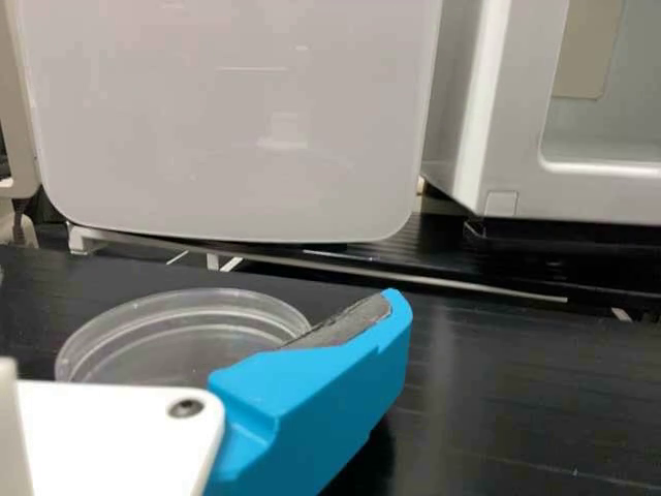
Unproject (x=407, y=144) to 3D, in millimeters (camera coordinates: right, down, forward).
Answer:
(53, -71, 322)

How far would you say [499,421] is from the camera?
18.3cm

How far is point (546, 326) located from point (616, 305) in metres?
0.10

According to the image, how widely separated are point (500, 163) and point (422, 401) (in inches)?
6.86

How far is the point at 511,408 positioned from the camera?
7.48 inches

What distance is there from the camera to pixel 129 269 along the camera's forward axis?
31.0 centimetres

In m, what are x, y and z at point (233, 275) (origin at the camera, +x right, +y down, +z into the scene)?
(-0.063, 0.018, 0.305)

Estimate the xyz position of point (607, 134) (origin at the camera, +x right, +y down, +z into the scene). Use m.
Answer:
(0.306, -0.124, 0.516)

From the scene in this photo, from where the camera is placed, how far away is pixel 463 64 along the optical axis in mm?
329

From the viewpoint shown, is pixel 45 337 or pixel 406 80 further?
pixel 406 80

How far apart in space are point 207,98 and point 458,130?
18.0cm

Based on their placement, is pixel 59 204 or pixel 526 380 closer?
pixel 526 380

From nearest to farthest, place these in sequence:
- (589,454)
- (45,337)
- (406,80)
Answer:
(589,454)
(45,337)
(406,80)

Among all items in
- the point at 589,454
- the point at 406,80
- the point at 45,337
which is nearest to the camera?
the point at 589,454

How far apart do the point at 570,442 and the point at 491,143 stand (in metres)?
0.18

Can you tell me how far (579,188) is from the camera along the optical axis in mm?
302

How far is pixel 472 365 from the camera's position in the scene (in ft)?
0.71

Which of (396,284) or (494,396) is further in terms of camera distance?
(396,284)

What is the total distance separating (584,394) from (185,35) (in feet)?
1.01

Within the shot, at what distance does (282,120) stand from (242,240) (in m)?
0.10

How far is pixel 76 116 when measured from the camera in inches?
13.49

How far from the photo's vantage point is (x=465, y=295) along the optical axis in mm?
341

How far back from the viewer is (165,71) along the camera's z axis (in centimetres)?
32.2
